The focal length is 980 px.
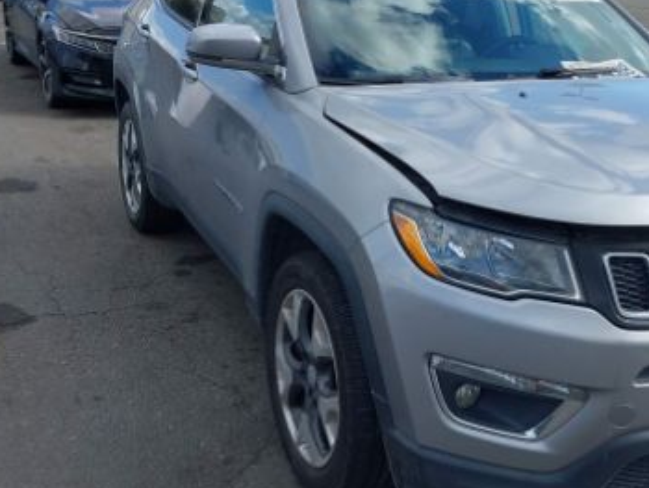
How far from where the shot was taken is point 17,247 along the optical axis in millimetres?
5831

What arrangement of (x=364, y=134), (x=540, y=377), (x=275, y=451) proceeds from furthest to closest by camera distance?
(x=275, y=451) → (x=364, y=134) → (x=540, y=377)

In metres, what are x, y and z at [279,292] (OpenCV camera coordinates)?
(-0.15, 0.16, 3.31)

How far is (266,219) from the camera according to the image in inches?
133

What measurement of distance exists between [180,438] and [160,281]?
1.67 metres

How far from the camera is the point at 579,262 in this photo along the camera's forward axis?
242cm

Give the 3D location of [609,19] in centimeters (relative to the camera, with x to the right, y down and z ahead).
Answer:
(126, -99, 419)

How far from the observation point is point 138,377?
4.20 m

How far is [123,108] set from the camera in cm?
600

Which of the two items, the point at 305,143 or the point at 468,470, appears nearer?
the point at 468,470

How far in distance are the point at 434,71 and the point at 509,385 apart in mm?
1455

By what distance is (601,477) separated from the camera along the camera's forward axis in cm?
244

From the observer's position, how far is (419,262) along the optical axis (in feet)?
8.31

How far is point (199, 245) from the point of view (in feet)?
19.0

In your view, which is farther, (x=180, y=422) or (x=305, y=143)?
(x=180, y=422)

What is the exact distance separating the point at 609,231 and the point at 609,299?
0.57 feet

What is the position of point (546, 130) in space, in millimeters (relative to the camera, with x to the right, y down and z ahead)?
(663, -338, 2869)

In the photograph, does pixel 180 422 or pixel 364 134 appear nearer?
pixel 364 134

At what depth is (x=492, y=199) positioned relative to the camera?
249 cm

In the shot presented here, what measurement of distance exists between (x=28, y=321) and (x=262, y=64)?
78.6 inches

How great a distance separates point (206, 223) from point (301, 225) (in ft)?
4.57

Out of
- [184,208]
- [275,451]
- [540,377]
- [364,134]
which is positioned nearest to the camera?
[540,377]

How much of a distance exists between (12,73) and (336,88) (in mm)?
9561
